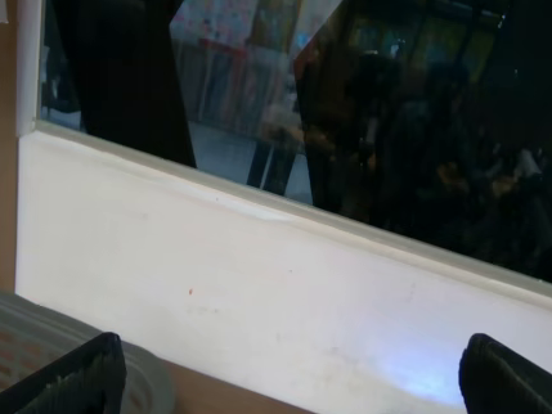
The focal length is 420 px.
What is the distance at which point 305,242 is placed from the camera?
0.68 meters

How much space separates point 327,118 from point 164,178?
0.922 feet

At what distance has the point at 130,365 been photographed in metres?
0.44

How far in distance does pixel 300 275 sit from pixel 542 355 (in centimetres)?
41.5

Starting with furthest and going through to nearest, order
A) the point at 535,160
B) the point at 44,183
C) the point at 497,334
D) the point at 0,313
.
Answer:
the point at 44,183 → the point at 497,334 → the point at 535,160 → the point at 0,313

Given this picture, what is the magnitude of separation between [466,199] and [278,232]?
302mm

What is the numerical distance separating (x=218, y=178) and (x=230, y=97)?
0.14 m

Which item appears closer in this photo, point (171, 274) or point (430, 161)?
point (430, 161)

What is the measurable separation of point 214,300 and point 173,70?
397 millimetres

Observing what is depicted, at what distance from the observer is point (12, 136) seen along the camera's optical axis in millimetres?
695

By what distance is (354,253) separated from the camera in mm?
669

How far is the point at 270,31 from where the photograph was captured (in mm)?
623

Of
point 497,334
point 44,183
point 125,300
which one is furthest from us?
point 125,300

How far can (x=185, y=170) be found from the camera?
2.326 ft

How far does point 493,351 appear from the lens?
3.17 inches

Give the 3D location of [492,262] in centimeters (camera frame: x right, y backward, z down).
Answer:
(35.5, -67.2, 9.2)

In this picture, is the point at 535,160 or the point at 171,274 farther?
the point at 171,274

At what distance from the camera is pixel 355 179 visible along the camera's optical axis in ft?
2.20

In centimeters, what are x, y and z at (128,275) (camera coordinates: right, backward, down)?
(-26.8, -76.5, 12.5)

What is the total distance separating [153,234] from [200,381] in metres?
0.30

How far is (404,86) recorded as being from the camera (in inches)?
24.11

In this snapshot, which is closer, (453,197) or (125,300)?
(453,197)

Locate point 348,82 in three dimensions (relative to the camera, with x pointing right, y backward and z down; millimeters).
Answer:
(108, -626, -187)
